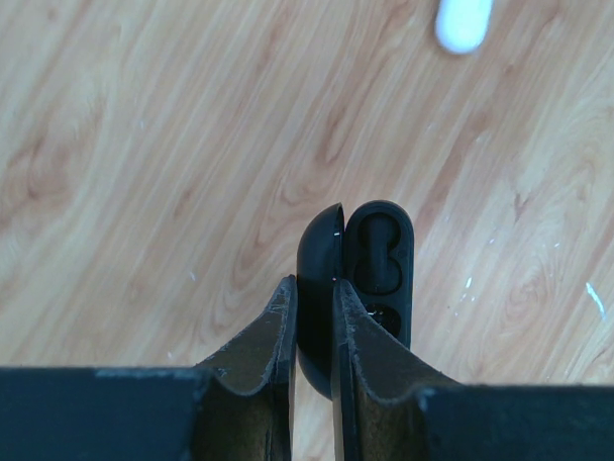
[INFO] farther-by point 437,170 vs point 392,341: 25.6 cm.
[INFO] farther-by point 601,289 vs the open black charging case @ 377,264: 20.1 cm.
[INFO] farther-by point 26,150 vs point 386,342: 25.6 cm.
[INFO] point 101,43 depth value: 35.2 cm.
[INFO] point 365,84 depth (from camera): 35.1 cm.
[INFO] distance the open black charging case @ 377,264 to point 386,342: 5.4 cm.
